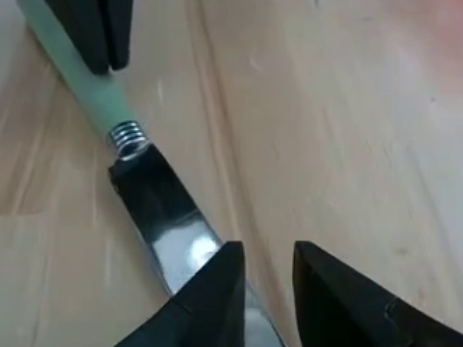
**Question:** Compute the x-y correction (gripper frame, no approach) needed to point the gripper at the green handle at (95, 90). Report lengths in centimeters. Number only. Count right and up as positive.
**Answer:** [-5.9, 3.2]

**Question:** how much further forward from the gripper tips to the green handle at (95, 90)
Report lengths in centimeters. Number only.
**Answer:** 6.5

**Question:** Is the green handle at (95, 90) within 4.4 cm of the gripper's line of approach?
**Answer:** no

